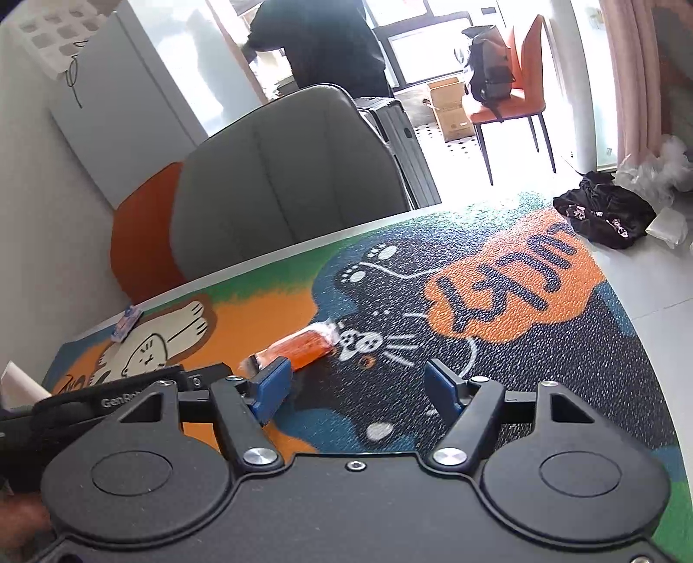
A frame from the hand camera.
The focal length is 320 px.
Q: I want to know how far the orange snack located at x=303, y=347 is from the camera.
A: about 9.9 inches
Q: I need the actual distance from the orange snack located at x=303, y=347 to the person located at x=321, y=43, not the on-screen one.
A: about 56.9 inches
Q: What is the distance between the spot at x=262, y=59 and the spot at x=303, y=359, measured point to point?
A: about 65.8 inches
